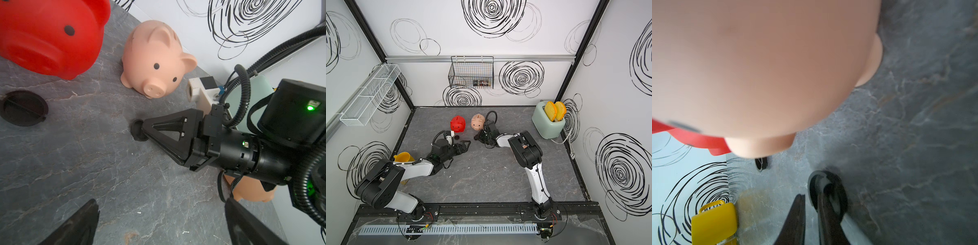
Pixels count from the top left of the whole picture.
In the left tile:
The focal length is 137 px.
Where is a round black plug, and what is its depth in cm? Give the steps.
Location: (22, 108)
Edge pixels: (18, 125), (26, 90)
Size in the image = √((26 - 18)² + (125 - 90)²) = 36 px
Actual size ≈ 3.5 cm
Distance = focal length × actual size / size in the image = 137 × 3.5 / 36 = 13.3 cm
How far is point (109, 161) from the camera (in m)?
0.17
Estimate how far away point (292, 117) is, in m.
0.14
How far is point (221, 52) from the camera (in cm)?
57.4
